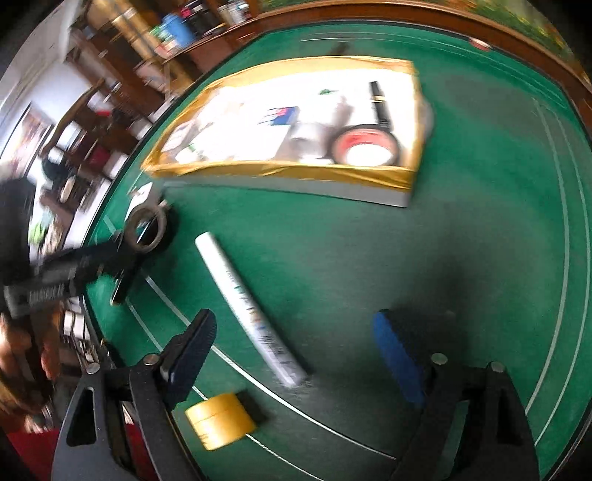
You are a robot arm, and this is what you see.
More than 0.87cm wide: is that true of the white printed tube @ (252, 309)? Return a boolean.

True

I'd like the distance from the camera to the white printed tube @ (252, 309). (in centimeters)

15.5

